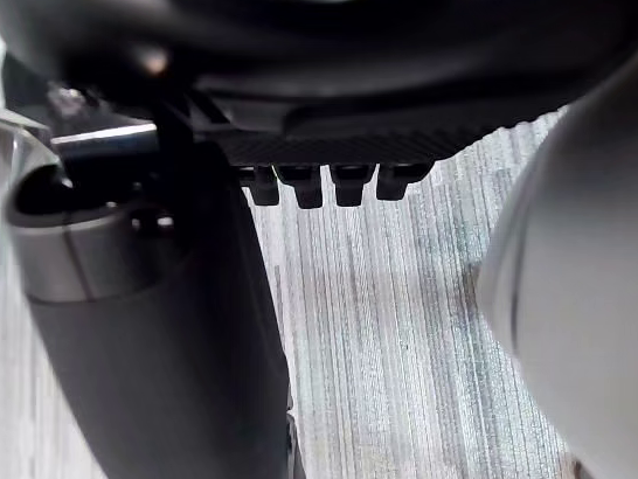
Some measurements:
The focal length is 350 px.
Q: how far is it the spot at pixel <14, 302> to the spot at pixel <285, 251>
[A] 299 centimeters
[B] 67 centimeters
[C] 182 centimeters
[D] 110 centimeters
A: D
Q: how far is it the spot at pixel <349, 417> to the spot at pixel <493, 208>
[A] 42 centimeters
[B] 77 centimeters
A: A
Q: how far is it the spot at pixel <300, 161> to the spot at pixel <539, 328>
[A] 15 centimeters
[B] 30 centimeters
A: A
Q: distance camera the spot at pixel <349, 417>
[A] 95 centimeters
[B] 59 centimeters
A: B
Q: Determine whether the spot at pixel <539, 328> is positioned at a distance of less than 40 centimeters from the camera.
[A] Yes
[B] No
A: A
